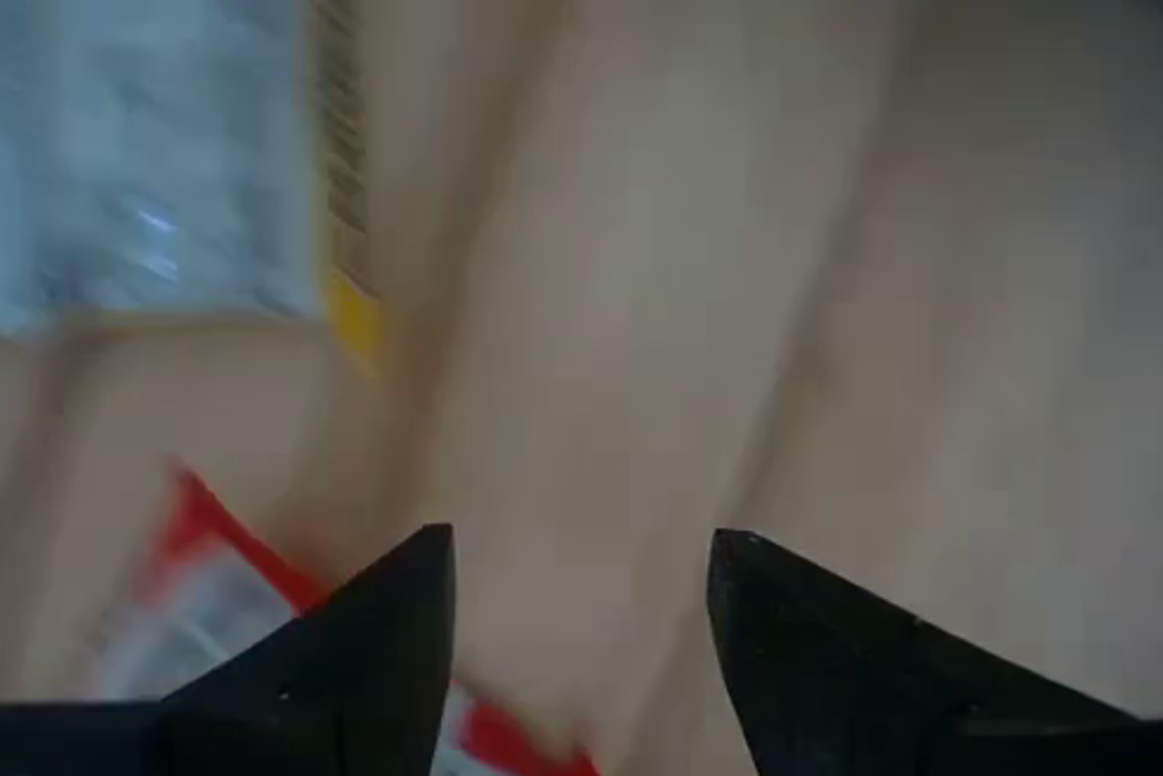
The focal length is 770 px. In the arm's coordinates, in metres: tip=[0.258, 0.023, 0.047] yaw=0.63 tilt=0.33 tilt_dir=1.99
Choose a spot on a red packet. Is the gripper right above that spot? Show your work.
Red packet: at (201, 638)
Spot straight below the gripper: (546, 508)
Gap right in the picture: about -0.079 m
Gap up in the picture: about -0.029 m
Picture right, in the arm's axes = (cos(yaw), sin(yaw)) = (cos(0.63), sin(0.63)) = (0.808, 0.589)
Picture up, in the arm's axes = (-sin(yaw), cos(yaw)) = (-0.589, 0.808)
Move = gap right * picture right + gap up * picture up = -0.079 * (0.808, 0.589) + (-0.029) * (-0.589, 0.808) = (-0.047, -0.070) m
Goal = tip + move = (0.258, 0.023) + (-0.047, -0.070) = (0.211, -0.047) m
Distance to move = sqrt((-0.047)^2 + (-0.070)^2) = 0.084 m
Lined up (within 0.02 m)? 0.084 >= 0.02, so no
